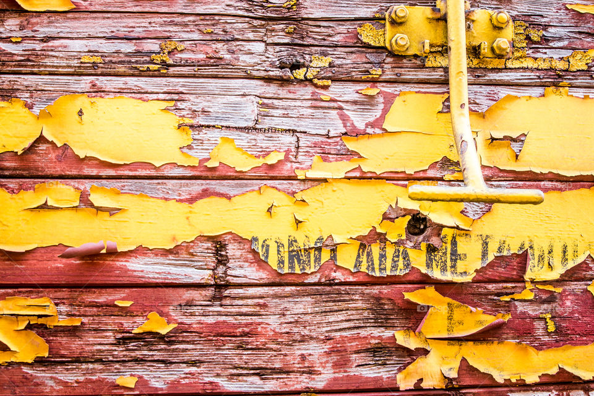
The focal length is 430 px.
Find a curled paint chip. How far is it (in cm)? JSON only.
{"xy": [451, 316], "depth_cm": 42.1}
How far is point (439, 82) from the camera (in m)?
0.438
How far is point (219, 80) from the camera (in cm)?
42.8
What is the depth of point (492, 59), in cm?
44.4
